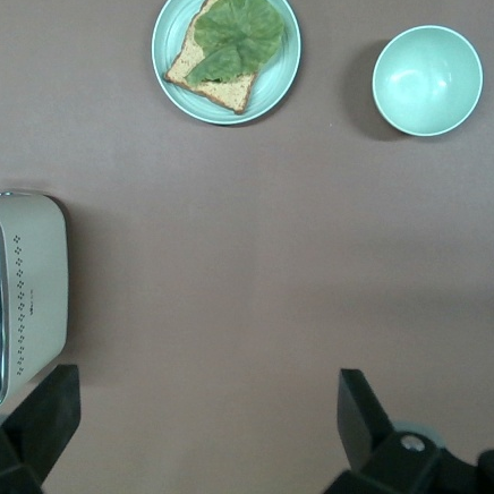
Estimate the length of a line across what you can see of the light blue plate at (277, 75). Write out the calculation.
Physical size: about 20.0 cm
Edge pixels: (152, 47), (300, 47)
Size in pixels = 300 - 152 = 148 px
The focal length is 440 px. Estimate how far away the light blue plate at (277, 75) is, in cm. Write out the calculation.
Distance from the camera = focal length * physical size / size in pixels = 440 * 20.0 / 148 = 59.5 cm
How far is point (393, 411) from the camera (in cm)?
64.3
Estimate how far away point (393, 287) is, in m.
0.626
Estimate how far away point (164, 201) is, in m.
0.635
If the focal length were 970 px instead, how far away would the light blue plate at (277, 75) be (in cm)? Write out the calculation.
Distance from the camera = focal length * physical size / size in pixels = 970 * 20.0 / 148 = 131.1 cm
